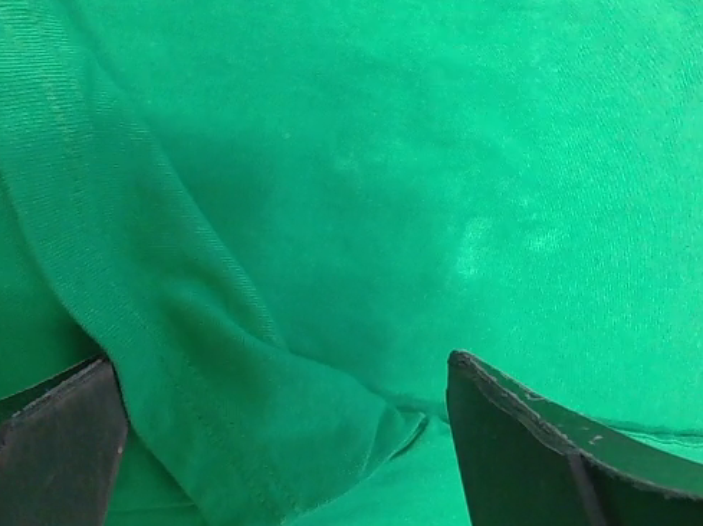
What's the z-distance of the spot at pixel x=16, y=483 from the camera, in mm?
It's about 85 millimeters away.
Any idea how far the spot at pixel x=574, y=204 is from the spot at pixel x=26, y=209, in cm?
Somewhere around 20.4 centimeters.
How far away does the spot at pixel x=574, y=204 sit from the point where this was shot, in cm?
The spot at pixel x=574, y=204 sits about 24.2 centimeters away.
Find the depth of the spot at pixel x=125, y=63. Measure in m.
Close to 0.139 meters.
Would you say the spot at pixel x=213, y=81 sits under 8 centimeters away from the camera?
no
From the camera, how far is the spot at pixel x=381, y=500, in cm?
Somewhere near 20.2 centimeters.
